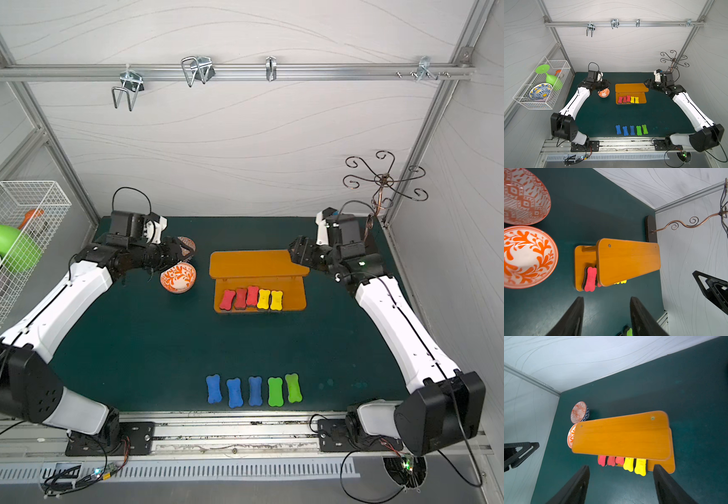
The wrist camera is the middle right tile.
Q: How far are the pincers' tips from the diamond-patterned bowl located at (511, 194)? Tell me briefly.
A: Right now, the diamond-patterned bowl located at (511, 194) is 298 millimetres from the gripper tips.
